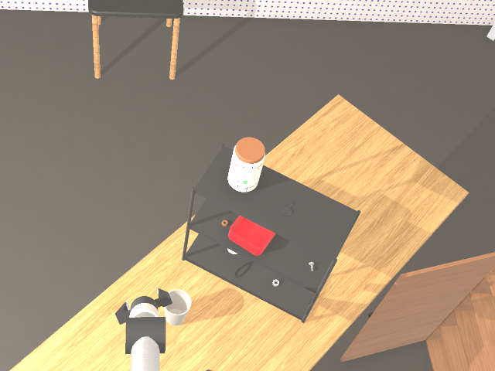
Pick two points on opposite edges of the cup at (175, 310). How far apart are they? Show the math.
Actual span ≈ 10.9 cm
Endpoints: (171, 325), (182, 291)
Span in the image = sqrt((182 - 171)^2 + (325 - 291)^2) = 36 px
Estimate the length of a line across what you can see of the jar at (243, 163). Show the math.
Actual span ≈ 8.3 cm
Endpoints: (231, 161), (262, 168)
Span in the image = sqrt((262 - 231)^2 + (168 - 161)^2) = 32 px
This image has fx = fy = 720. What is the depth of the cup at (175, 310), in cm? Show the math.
Distance from the camera = focal length * actual span / span in the image = 720 * 10.9 / 36 = 218.0 cm
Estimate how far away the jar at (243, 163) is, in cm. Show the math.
Distance from the camera = focal length * actual span / span in the image = 720 * 8.3 / 32 = 186.8 cm
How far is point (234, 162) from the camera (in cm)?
193.6
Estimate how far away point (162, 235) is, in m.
3.235
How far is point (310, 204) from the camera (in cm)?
203.4
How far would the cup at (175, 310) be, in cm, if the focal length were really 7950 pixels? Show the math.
Distance from the camera = focal length * actual span / span in the image = 7950 * 10.9 / 36 = 2407.1 cm
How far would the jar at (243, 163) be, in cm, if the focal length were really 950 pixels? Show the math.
Distance from the camera = focal length * actual span / span in the image = 950 * 8.3 / 32 = 246.4 cm
